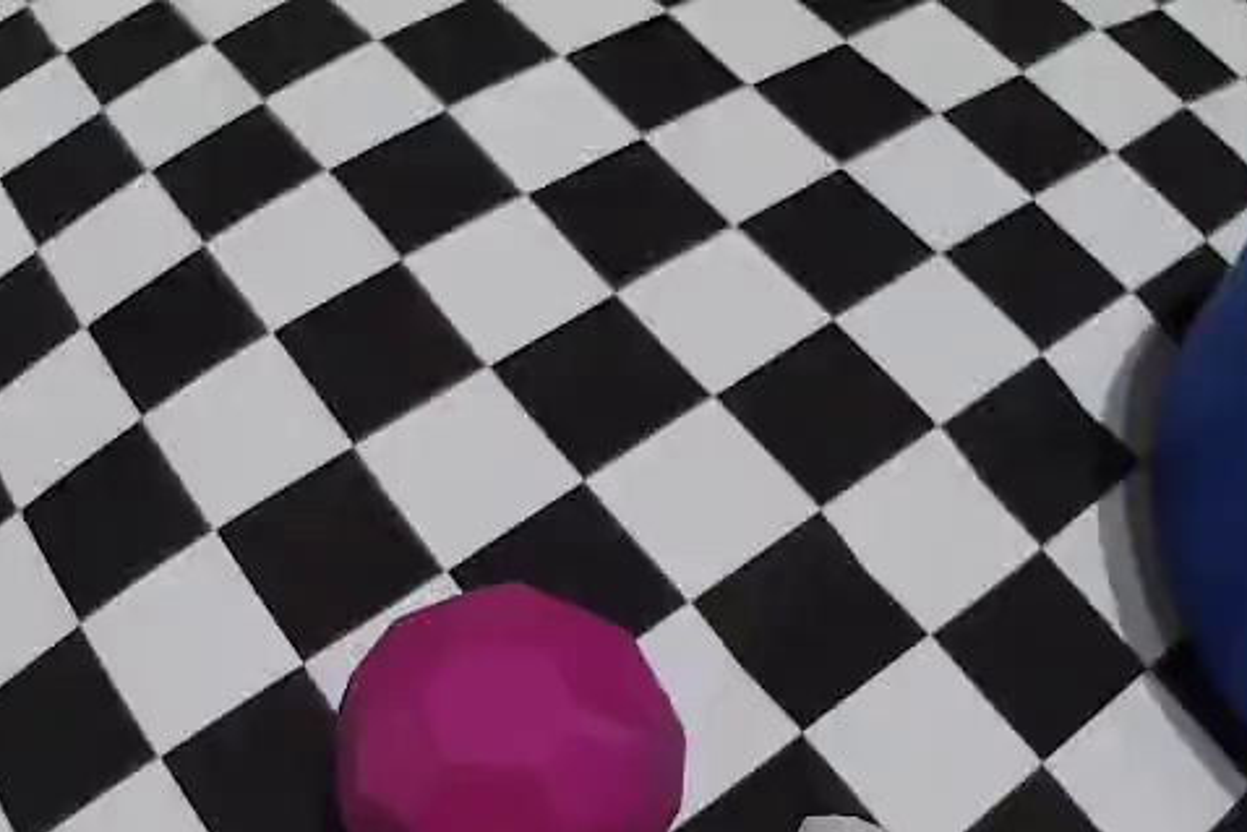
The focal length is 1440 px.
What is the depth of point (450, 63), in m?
0.199
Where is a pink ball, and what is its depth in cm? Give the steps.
Position in the image: (510, 731)
Endpoints: (340, 760), (682, 760)
Apparent size = 682 - 340 = 342 px
Physical size ~ 3.2 cm
Depth = focal length * physical size / apparent size = 1440 * 3.2 / 342 = 13.5 cm
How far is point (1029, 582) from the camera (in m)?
0.171
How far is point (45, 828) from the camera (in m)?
0.148
